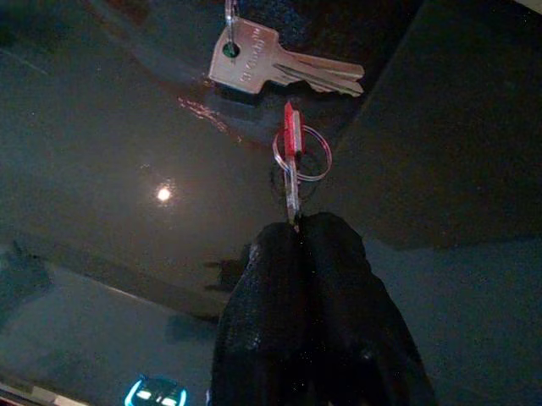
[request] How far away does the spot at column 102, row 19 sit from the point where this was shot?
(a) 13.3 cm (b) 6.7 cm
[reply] a
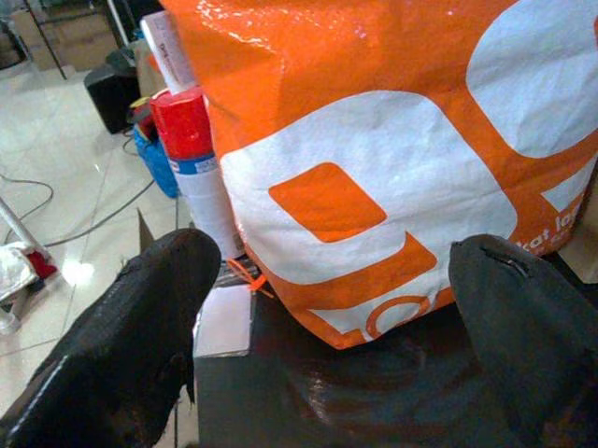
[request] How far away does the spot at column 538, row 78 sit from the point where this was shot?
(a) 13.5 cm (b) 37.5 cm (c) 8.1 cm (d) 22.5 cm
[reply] d
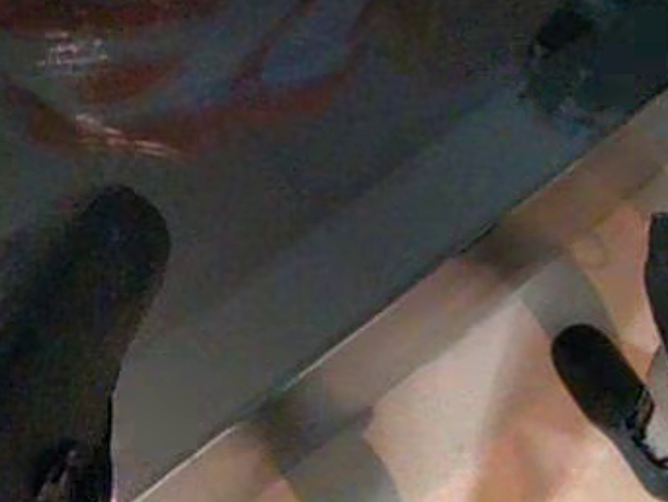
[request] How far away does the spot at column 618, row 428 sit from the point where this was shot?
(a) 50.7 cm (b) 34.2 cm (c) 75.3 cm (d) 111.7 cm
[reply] c
